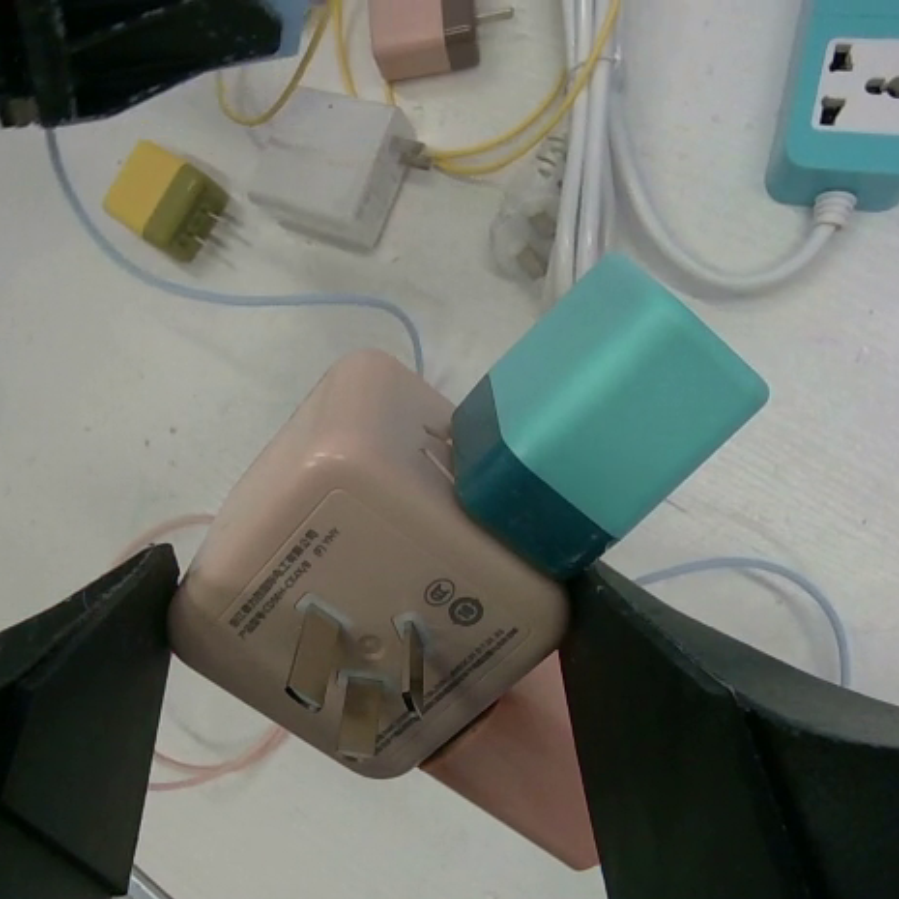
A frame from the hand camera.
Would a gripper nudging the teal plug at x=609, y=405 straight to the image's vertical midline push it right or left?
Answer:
left
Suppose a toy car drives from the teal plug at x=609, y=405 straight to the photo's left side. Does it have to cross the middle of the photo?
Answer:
yes
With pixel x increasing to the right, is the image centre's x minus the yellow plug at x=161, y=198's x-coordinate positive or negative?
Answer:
positive
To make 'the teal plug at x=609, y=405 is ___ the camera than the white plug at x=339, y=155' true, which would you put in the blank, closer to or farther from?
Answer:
closer to
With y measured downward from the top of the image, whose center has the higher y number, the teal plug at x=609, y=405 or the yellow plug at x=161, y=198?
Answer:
the teal plug
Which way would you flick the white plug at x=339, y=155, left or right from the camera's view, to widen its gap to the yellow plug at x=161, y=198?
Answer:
right
